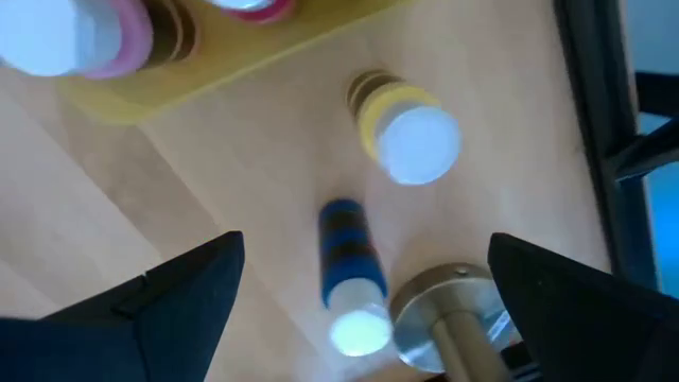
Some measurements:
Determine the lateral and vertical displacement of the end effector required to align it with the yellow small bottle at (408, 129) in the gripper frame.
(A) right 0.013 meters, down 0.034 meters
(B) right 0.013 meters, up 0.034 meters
(B) right 0.013 meters, up 0.034 meters
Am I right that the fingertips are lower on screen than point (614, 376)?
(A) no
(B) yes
(A) no
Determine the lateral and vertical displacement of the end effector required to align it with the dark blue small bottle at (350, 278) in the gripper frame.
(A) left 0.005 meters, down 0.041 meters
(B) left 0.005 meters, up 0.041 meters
(A) left 0.005 meters, down 0.041 meters
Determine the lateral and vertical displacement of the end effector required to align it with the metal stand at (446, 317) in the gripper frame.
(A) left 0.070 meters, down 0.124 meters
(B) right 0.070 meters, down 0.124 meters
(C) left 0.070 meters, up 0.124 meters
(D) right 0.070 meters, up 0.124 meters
(B) right 0.070 meters, down 0.124 meters
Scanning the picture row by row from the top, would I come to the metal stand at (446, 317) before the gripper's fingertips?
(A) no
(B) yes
(A) no
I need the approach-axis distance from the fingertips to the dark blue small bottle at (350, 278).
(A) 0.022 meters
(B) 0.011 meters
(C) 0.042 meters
(C) 0.042 meters
